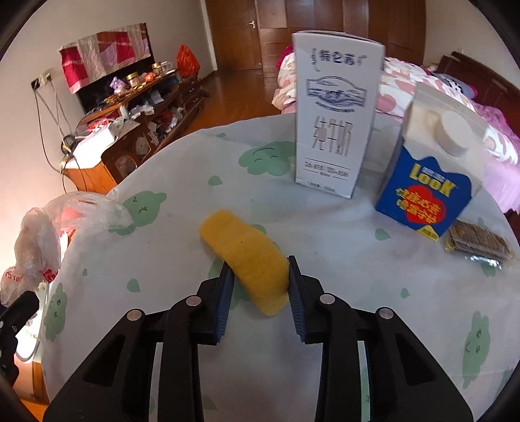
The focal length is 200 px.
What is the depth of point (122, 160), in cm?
91.1
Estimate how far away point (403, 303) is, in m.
0.10
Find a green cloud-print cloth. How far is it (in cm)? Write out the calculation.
Pixel: (269, 158)
Opposite edges: (239, 158), (288, 158)
Span in the image = 288 - 239 = 49 px
True span ≈ 5.1 cm
Depth = focal length * true span / span in the image = 200 * 5.1 / 49 = 20.8 cm
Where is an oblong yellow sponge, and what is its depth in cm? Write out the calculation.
Pixel: (260, 268)
Opposite edges: (234, 272), (272, 242)
Span in the image = sqrt((272 - 234)^2 + (272 - 242)^2) = 48 px
True span ≈ 2.8 cm
Depth = focal length * true span / span in the image = 200 * 2.8 / 48 = 11.7 cm
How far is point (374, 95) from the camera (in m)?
0.09
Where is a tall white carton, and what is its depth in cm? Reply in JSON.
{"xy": [338, 66], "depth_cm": 8.7}
